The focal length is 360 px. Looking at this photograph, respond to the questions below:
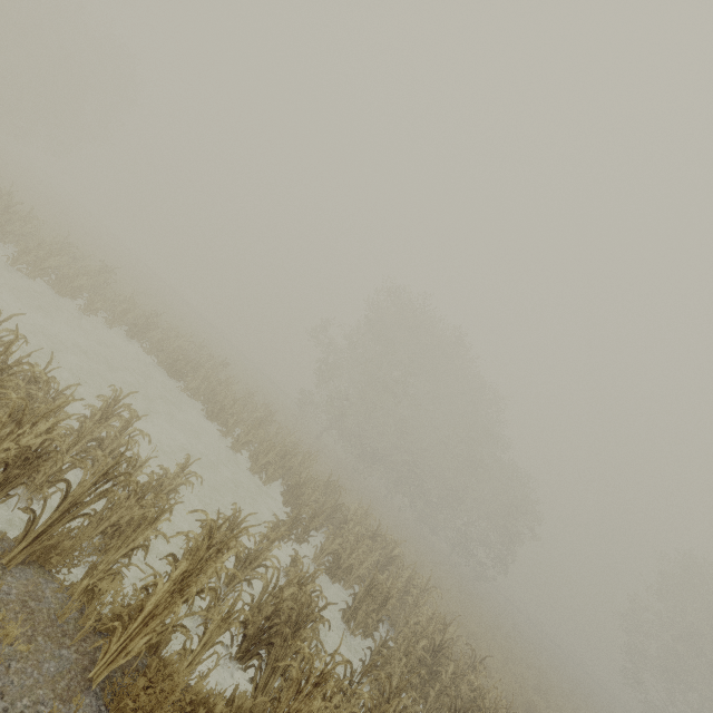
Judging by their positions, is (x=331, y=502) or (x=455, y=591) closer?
(x=331, y=502)

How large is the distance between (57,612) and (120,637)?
88 cm

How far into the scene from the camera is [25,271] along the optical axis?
1463 cm

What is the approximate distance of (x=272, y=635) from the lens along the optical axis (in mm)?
6000

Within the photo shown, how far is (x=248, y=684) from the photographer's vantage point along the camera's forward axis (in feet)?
21.4

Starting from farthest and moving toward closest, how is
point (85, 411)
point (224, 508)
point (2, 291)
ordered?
point (2, 291) > point (224, 508) > point (85, 411)

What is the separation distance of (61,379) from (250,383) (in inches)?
901

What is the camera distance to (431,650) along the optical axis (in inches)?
379

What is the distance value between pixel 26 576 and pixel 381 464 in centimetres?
2904

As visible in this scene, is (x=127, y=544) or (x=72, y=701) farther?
(x=127, y=544)

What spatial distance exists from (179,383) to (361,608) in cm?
1331

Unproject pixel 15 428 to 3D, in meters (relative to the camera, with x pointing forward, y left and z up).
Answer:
(4.16, 3.98, -0.84)

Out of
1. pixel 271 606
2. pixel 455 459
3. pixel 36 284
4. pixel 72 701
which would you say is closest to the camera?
pixel 72 701

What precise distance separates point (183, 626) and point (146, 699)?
0.85 m

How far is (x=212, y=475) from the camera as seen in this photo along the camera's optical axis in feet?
41.6

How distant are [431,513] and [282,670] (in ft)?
103

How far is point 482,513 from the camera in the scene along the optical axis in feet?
111

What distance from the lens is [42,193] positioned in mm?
33094

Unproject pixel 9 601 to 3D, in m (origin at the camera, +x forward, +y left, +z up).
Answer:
(3.92, 3.82, -2.69)

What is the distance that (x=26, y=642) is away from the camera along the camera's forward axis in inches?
147

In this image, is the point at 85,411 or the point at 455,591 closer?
the point at 85,411
